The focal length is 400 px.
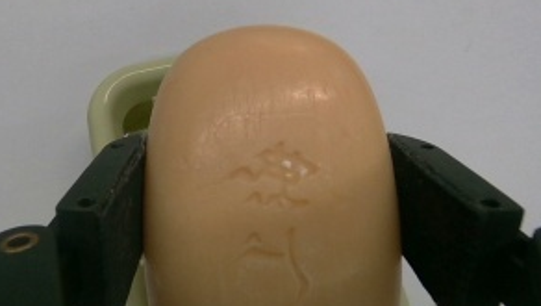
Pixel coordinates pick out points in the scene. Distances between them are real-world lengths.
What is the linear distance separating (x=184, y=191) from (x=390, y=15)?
175 millimetres

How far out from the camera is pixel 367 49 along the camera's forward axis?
20.2cm

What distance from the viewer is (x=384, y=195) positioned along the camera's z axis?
8.4 cm

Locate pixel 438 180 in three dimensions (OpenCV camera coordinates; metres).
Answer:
(0.031, 0.005, 0.079)

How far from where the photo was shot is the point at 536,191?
188 mm

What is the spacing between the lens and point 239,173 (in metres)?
0.076

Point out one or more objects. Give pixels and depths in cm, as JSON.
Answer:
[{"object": "soap", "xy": [273, 203], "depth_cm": 7.5}, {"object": "dish", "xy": [113, 102], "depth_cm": 13.9}]

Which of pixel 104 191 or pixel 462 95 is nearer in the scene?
pixel 104 191

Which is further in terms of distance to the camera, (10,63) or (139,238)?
(10,63)

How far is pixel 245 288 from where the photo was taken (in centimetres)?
7.3

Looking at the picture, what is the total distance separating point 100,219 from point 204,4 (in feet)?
0.521

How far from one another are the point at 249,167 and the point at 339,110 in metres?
0.022

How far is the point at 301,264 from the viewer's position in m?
0.075

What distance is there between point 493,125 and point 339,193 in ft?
0.493

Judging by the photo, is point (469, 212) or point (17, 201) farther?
point (17, 201)

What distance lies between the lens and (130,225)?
0.077 meters

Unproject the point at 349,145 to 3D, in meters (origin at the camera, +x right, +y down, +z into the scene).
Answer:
(0.015, -0.002, 0.080)

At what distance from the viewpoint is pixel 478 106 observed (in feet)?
0.654
